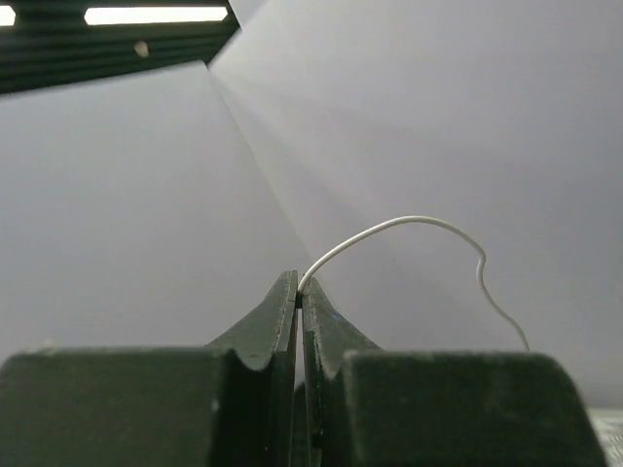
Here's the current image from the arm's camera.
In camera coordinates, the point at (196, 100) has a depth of 0.88m.
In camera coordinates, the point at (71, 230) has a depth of 0.64m.
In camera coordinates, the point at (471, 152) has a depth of 0.65m.
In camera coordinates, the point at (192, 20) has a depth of 2.56m.
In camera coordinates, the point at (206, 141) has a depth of 0.87m.
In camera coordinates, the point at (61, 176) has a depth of 0.66m.
